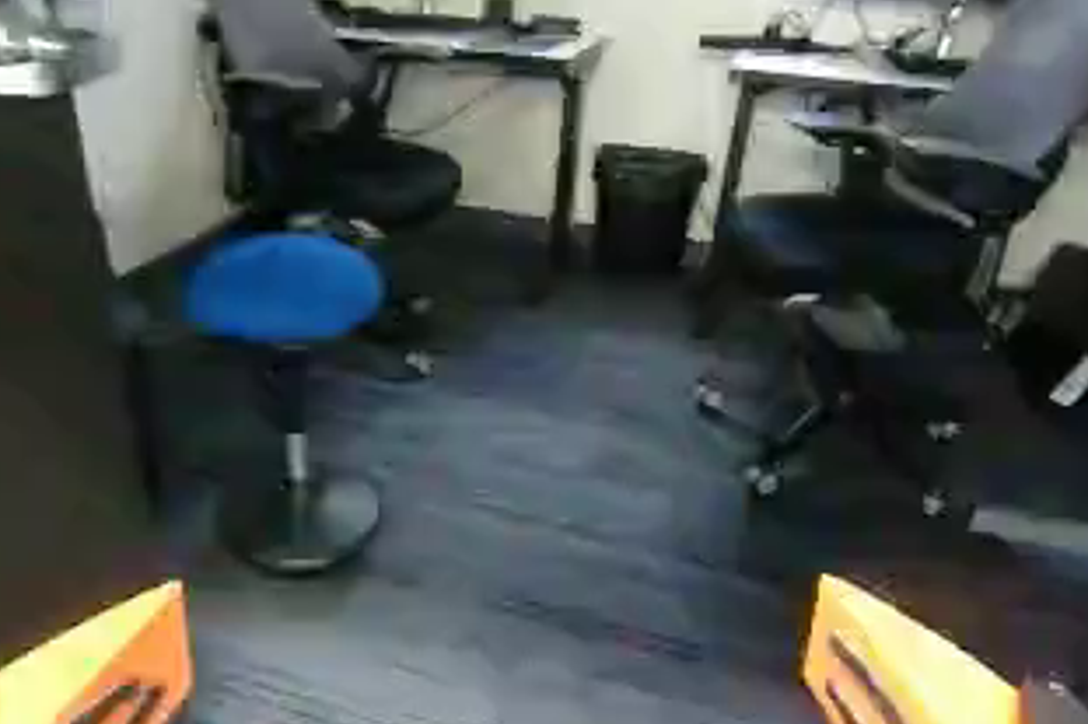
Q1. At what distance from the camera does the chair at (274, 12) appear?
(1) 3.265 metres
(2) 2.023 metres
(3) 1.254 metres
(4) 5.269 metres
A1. (2) 2.023 metres

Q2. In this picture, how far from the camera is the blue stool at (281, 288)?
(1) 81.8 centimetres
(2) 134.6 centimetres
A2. (2) 134.6 centimetres

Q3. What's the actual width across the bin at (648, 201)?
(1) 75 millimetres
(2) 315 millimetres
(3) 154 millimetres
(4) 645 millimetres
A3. (2) 315 millimetres

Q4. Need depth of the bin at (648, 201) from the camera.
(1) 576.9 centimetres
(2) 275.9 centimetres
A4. (2) 275.9 centimetres

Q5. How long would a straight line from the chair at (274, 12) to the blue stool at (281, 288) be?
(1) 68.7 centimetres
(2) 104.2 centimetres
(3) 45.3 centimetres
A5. (2) 104.2 centimetres

